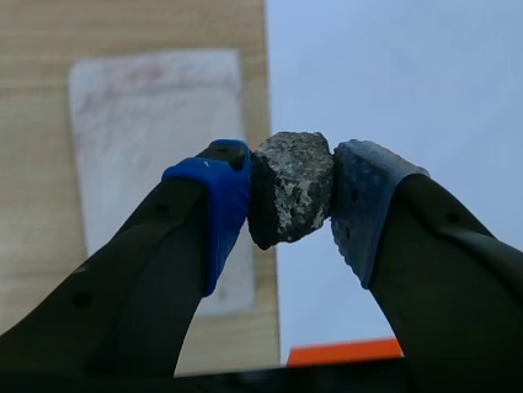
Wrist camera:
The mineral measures 23 millimeters across.
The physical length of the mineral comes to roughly 33 millimeters.
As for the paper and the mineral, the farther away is the paper.
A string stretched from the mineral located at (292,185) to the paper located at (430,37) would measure 100 millimeters.
